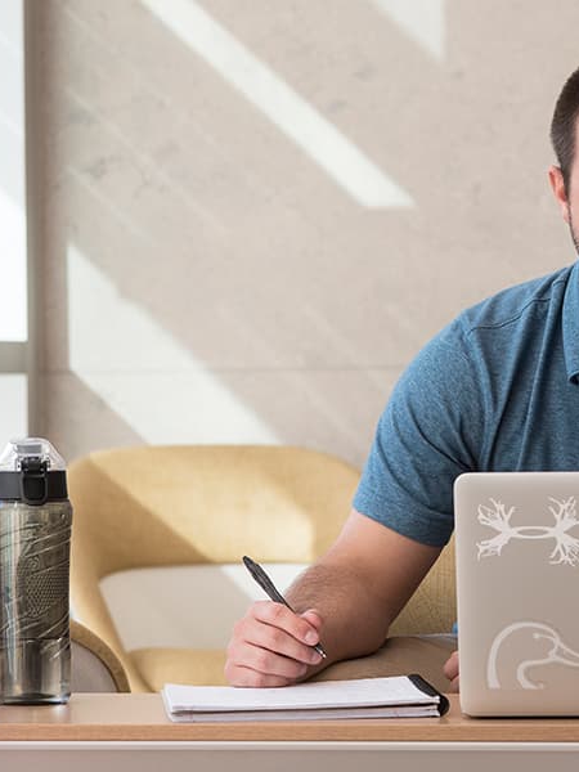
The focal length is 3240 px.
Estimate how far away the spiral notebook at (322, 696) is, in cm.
289.6
